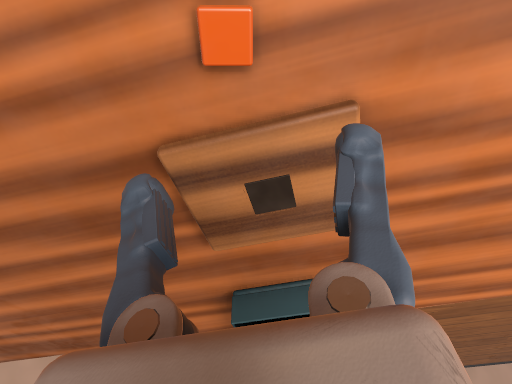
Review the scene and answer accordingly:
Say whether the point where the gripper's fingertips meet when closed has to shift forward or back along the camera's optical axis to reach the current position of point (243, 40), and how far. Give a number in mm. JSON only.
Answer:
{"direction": "forward", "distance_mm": 31}

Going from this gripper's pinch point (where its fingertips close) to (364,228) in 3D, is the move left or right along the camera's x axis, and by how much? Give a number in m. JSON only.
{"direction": "right", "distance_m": 0.033}

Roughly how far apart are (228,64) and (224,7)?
0.03 metres

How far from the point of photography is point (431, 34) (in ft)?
0.53

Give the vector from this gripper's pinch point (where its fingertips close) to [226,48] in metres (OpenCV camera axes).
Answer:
(-0.013, -0.069, 0.033)

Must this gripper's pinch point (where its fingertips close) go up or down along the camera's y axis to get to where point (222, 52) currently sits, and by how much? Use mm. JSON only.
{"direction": "up", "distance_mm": 68}

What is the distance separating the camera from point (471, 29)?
0.16 metres

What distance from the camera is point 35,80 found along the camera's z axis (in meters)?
0.17

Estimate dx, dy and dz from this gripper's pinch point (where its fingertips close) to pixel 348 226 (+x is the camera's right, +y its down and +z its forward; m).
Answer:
(0.033, 0.020, -0.033)

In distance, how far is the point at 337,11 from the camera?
153mm

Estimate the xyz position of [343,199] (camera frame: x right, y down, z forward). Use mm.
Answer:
(26, 2, 85)

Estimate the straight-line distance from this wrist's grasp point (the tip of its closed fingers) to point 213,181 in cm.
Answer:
9.6

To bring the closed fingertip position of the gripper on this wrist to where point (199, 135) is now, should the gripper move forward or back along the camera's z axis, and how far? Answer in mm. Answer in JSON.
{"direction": "forward", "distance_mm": 79}

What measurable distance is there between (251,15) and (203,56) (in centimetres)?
3.3

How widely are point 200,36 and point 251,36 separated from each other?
2.7cm

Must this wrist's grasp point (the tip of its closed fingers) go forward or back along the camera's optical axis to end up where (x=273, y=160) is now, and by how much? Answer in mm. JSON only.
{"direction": "forward", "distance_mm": 80}

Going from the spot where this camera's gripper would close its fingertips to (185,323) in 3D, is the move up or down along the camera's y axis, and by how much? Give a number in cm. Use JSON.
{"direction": "down", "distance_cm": 4.4}

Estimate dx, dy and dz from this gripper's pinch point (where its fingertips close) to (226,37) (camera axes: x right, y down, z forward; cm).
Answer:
(-1.2, -7.3, 3.0)

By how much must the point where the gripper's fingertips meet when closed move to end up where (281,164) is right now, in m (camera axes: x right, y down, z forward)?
(0.022, -0.010, 0.082)

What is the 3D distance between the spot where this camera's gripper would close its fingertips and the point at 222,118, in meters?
0.08
